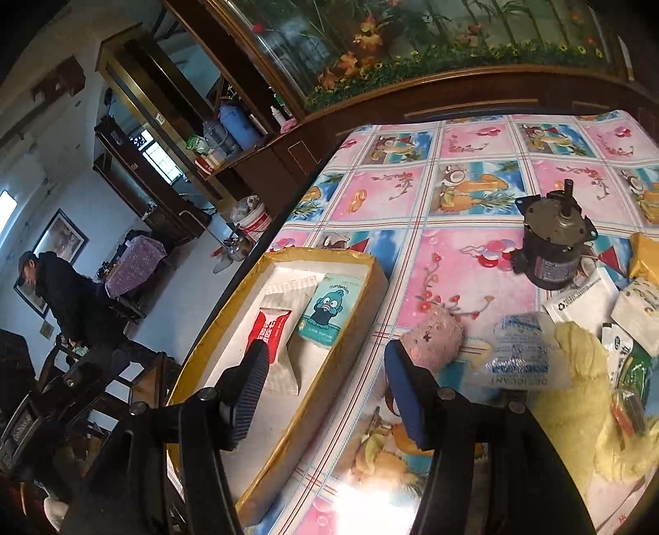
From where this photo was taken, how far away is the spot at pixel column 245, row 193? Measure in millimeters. Looks like 2075 mm.
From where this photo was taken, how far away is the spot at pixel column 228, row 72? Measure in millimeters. Looks like 1055 mm.
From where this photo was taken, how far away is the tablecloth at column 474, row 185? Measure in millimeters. Looks like 278 mm.
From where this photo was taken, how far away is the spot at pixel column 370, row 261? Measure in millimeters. Looks like 236 mm.
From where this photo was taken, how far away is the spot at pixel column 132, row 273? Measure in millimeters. Looks like 2731 mm.
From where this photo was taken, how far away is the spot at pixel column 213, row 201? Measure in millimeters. Looks like 2219 mm.
